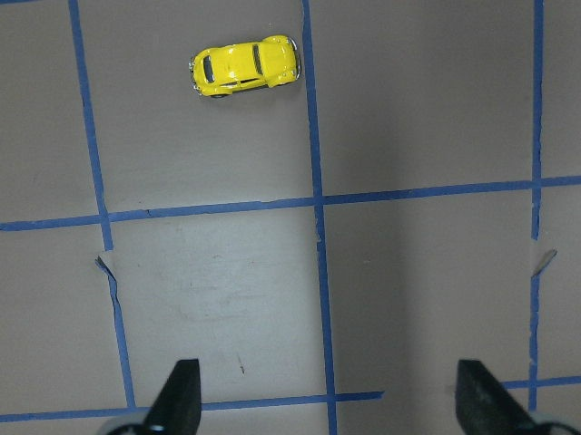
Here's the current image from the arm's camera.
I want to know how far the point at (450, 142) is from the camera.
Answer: 458 millimetres.
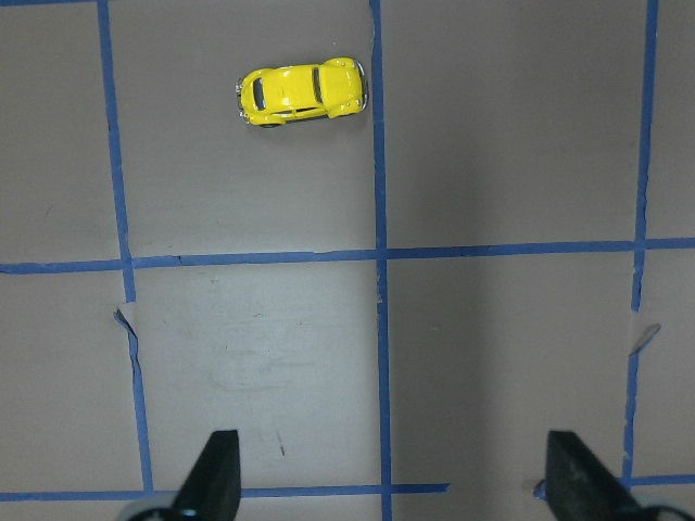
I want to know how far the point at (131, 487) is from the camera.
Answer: 513 millimetres.
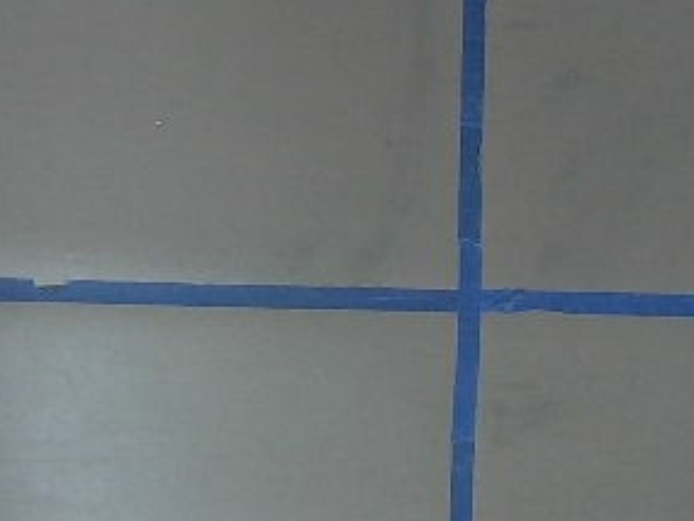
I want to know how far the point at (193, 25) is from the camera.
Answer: 504 millimetres.
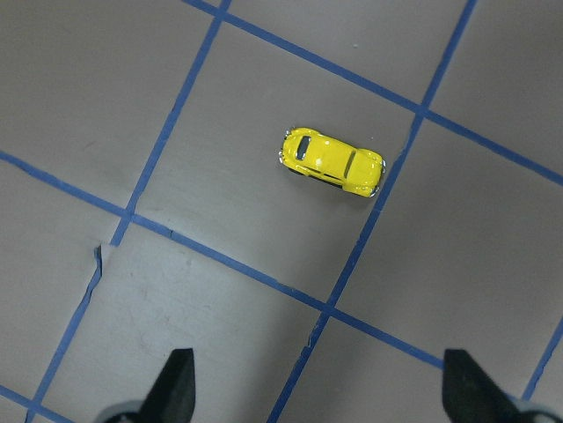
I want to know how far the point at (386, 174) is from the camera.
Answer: 447 millimetres.
